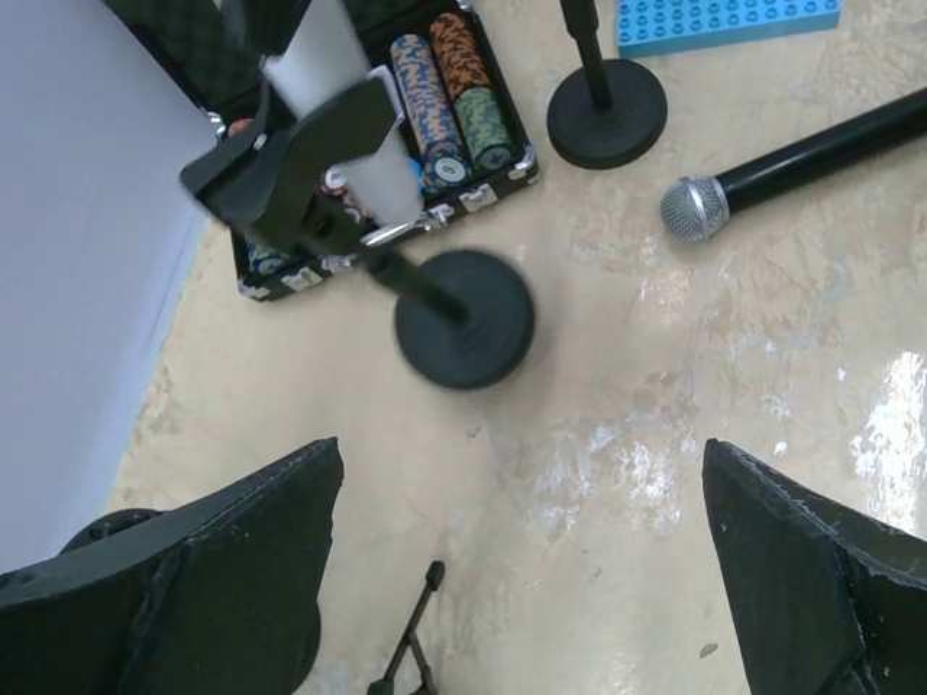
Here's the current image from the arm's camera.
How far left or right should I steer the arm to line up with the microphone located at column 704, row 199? About 12.2 cm to the right.
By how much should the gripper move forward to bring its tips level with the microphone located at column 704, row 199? About 31.8 cm along the axis.
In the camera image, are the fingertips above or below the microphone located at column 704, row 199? The fingertips appear below the microphone located at column 704, row 199 in the camera image.
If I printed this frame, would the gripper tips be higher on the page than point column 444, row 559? Yes.
